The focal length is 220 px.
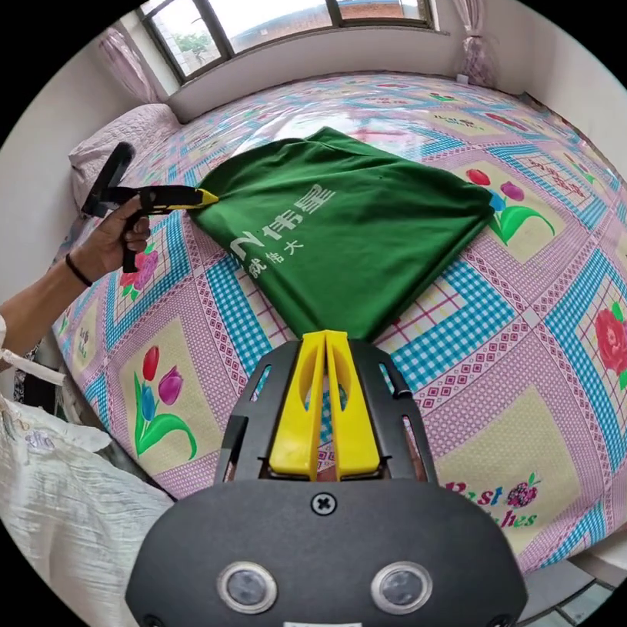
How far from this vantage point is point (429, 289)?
0.690ft

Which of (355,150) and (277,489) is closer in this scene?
(277,489)

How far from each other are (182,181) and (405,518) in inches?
32.52

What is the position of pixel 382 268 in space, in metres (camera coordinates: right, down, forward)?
(0.073, -0.050, 0.222)

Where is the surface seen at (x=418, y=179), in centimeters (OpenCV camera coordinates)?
(14.9, -20.2, 26.5)

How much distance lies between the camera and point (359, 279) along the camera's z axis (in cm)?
22.1

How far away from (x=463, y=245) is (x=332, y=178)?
20.8cm

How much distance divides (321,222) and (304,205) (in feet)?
0.153

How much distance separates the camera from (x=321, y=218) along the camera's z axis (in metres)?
0.268

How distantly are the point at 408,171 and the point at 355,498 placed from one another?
0.371 m

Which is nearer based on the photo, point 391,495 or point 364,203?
point 391,495

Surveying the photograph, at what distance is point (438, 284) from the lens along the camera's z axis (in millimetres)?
210

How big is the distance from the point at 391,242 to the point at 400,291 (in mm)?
66

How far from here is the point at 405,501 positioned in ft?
0.121

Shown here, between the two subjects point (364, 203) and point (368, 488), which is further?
point (364, 203)

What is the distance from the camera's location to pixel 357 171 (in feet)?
0.963

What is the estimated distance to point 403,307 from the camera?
0.206 m

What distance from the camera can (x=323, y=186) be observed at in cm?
29.4

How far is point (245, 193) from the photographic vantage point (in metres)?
0.334

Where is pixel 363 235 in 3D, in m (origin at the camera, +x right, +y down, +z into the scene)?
(0.058, -0.093, 0.245)

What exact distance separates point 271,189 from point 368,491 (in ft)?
1.243
